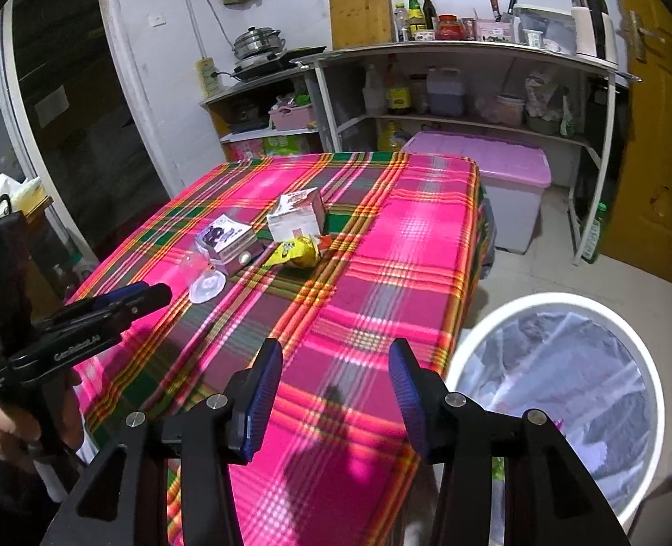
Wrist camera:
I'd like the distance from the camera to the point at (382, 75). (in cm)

about 100.1cm

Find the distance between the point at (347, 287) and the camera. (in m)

about 0.246m

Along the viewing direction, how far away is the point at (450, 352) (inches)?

about 7.4in

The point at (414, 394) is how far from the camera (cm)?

about 8.3cm

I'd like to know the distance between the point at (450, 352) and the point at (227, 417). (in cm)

about 16.5cm

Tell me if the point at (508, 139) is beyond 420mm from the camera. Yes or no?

yes

